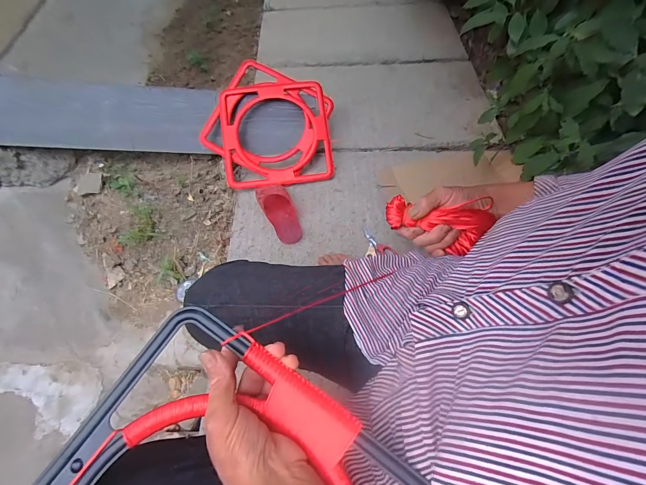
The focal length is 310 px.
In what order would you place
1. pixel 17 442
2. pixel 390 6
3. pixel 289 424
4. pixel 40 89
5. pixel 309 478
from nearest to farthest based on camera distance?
pixel 309 478, pixel 289 424, pixel 17 442, pixel 40 89, pixel 390 6

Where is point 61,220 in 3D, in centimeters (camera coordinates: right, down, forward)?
(-79.0, -6.7, 94.5)

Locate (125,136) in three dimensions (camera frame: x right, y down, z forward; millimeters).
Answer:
(-607, -326, 962)

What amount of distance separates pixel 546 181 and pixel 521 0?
560 mm

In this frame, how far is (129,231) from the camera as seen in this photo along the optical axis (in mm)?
923

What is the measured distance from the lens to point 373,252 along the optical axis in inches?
33.17

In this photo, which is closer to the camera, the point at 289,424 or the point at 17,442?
the point at 289,424

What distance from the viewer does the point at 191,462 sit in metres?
0.32

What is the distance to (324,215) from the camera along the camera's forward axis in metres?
0.93

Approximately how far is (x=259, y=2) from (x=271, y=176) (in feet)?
3.85

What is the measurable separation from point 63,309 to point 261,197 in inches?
25.49

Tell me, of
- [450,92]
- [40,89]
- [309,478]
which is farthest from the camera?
[450,92]

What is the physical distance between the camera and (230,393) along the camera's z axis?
0.26 meters

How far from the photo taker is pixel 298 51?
124.4 centimetres

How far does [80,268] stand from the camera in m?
0.92

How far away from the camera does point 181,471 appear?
12.04 inches

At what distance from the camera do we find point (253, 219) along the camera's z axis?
91.1 centimetres

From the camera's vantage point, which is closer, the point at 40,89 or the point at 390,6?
the point at 40,89

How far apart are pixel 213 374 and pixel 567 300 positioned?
26.9 centimetres

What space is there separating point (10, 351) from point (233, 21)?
60.87 inches

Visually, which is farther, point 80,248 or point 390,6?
point 390,6

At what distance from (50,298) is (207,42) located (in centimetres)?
120.1

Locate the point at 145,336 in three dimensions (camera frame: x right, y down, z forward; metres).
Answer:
(-0.496, 0.262, 0.874)
